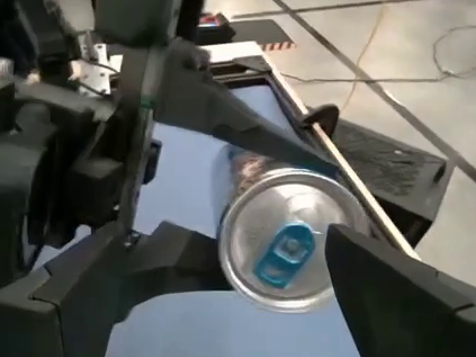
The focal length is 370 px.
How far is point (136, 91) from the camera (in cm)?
14.8
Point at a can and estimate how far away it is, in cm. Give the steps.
Pixel: (280, 203)
Endpoints: (260, 305), (302, 169)
Span in the image = √((302 − 260)² + (305 − 169)²) = 142 px
Physical span ≈ 5.7 cm
Distance = focal length × physical span ÷ span in the image = 370 × 5.7 ÷ 142 = 14.9 cm
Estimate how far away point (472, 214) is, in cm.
149.9
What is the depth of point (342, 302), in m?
0.10
